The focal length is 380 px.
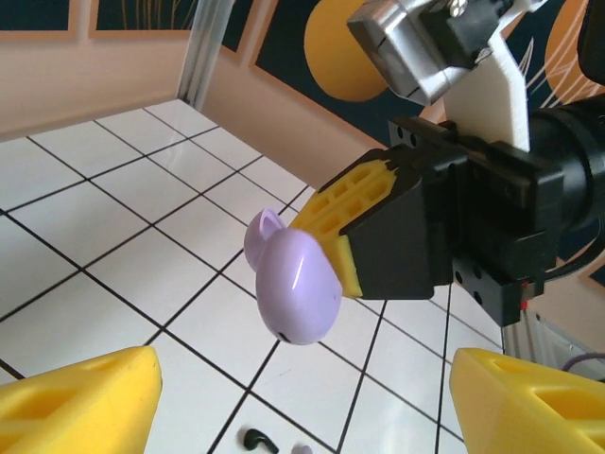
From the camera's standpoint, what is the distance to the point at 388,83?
0.502ft

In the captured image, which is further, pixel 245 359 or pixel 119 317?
pixel 245 359

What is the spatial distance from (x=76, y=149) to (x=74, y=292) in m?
0.228

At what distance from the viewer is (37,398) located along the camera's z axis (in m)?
0.070

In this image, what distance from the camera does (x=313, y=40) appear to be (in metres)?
0.640

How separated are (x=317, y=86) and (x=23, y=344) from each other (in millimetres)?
572

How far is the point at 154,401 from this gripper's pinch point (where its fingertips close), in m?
0.039

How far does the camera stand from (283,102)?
70.9 cm

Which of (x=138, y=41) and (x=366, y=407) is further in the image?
(x=138, y=41)

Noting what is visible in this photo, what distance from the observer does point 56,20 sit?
44.5 centimetres

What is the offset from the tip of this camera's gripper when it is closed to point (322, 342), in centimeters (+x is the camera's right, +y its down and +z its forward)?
(2.4, 9.6, 33.4)

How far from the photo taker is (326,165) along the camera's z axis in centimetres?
72.8

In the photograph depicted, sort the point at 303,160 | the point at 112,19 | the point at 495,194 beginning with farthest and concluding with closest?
the point at 303,160
the point at 112,19
the point at 495,194

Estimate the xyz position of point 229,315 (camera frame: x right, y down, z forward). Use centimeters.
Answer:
(-7.6, 9.2, 40.0)

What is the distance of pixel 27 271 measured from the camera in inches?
13.34

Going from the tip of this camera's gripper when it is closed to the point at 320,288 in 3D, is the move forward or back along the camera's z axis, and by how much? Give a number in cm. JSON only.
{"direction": "forward", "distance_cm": 4.6}

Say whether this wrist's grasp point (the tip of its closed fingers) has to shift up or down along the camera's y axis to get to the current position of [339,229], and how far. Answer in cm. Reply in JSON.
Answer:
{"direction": "up", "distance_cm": 3.4}

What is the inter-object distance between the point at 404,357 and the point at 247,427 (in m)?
0.227

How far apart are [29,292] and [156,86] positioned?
468 millimetres

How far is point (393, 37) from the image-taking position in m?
0.129

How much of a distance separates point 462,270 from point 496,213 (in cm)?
3.5

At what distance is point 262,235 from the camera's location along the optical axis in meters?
0.150

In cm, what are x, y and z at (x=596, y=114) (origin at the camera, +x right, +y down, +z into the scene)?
(12.9, -5.0, 16.1)

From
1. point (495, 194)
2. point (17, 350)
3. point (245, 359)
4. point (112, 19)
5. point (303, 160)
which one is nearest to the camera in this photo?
point (495, 194)

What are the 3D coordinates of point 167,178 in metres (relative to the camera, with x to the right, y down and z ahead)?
(-0.186, -0.071, 0.521)

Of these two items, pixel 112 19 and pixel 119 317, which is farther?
pixel 112 19

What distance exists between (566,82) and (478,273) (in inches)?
21.09
